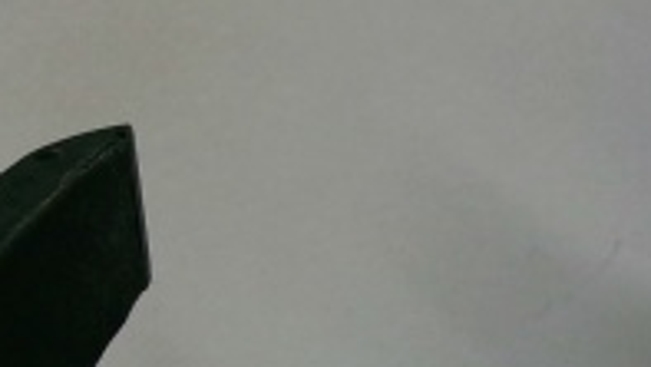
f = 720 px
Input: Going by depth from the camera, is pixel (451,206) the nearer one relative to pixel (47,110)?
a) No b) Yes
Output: b
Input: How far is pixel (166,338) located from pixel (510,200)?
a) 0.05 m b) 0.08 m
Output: b
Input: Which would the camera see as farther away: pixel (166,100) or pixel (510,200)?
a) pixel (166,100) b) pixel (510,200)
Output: a
